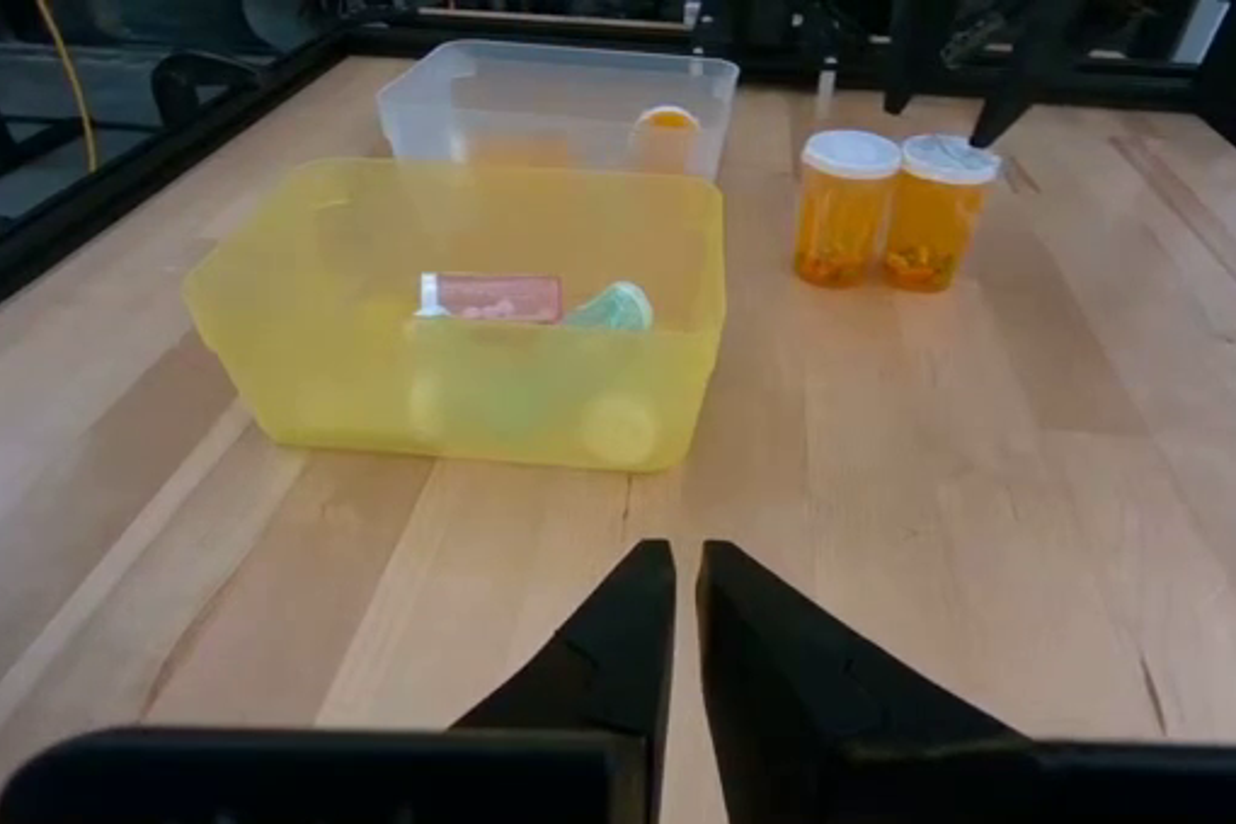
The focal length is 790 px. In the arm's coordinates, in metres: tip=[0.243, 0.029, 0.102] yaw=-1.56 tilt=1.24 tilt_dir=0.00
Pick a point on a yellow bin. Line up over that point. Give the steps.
Yellow bin: pixel (359, 376)
Where the gripper would land: below the picture
Error right in the picture ≈ -0.097 m
Error up in the picture ≈ 0.158 m
Picture right, in the arm's axes = (cos(yaw), sin(yaw)) = (cos(-1.56), sin(-1.56)) = (0.011, -1.000)
Picture up, in the arm's axes = (-sin(yaw), cos(yaw)) = (1.000, 0.011)
Move = error right * picture right + error up * picture up = -0.097 * (0.011, -1.000) + 0.158 * (1.000, 0.011) = (0.157, 0.099) m
Target = tip + move = (0.243, 0.029) + (0.157, 0.099) = (0.400, 0.128) m
Distance to move = sqrt(0.157^2 + 0.099^2) = 0.186 m
Lined up already (within 0.02 m)? 0.186 >= 0.02, so no
